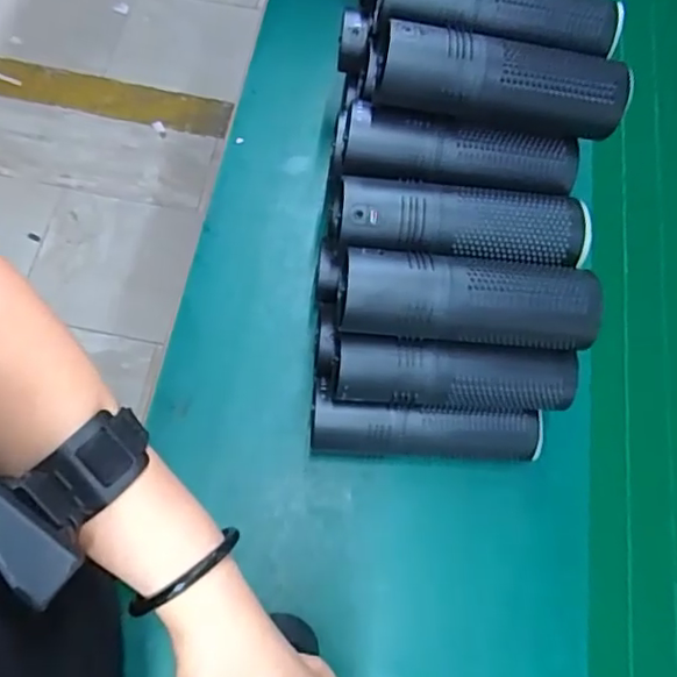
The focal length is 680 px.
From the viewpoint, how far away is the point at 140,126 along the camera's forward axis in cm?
145.5

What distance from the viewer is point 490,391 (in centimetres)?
46.9

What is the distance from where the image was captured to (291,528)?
20.23 inches

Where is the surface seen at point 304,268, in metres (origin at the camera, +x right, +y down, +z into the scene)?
(-0.029, -0.060, 0.572)

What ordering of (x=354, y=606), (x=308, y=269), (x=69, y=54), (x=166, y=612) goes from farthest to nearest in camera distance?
1. (x=69, y=54)
2. (x=308, y=269)
3. (x=354, y=606)
4. (x=166, y=612)

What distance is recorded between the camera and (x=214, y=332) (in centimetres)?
54.2

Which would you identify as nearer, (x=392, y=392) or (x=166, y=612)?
(x=166, y=612)

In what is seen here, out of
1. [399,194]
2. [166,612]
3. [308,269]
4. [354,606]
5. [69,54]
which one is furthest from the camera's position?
[69,54]

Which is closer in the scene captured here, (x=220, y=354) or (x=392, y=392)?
(x=392, y=392)

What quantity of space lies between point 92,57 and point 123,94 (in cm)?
17.2

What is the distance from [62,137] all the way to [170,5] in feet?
1.483

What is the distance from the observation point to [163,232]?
4.551 feet

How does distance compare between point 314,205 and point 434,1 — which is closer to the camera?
point 434,1

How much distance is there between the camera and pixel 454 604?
20.04 inches

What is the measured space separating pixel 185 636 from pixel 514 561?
282 millimetres

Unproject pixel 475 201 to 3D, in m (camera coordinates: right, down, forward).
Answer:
(0.093, -0.094, 0.459)

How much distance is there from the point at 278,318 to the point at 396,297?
15.6 centimetres

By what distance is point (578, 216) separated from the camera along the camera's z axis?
460 millimetres

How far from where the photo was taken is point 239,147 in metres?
0.617

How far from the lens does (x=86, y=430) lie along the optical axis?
315mm

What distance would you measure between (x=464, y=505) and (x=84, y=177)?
3.893ft

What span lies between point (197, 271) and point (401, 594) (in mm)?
293

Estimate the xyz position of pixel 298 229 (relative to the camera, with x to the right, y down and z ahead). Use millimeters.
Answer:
(-35, -96, 589)
